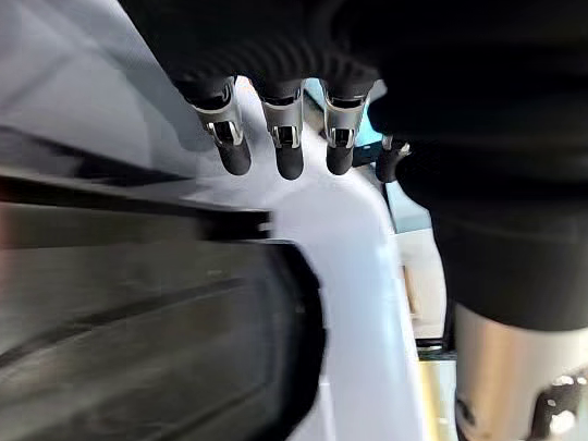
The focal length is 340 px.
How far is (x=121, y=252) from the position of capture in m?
0.099

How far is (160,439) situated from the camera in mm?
91

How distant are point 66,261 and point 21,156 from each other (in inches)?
2.74

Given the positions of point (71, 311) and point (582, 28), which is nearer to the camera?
point (582, 28)

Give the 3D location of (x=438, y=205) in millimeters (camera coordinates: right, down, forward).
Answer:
(28, -3, 66)

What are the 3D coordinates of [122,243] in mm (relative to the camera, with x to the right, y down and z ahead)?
(-49, 7, 101)

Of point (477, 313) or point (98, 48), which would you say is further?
point (98, 48)

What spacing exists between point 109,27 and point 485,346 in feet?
0.432

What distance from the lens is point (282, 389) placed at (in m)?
0.144

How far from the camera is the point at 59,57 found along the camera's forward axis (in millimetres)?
109

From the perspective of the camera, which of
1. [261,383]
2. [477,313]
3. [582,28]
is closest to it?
[582,28]

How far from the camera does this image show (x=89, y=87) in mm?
121

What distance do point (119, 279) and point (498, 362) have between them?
0.315ft

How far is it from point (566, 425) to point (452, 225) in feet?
0.172

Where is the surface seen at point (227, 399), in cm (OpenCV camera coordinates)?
(-2.4, 6.3, 11.8)

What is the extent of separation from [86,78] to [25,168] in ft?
0.148

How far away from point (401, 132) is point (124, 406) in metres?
0.093

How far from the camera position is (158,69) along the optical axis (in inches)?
4.93

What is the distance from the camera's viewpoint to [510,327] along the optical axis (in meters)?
0.065

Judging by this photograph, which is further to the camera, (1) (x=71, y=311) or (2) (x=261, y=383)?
(2) (x=261, y=383)

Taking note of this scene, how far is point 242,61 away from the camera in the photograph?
8.4 cm

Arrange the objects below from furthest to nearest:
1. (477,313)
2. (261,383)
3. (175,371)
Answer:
(261,383), (175,371), (477,313)

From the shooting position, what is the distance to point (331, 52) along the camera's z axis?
0.073 m
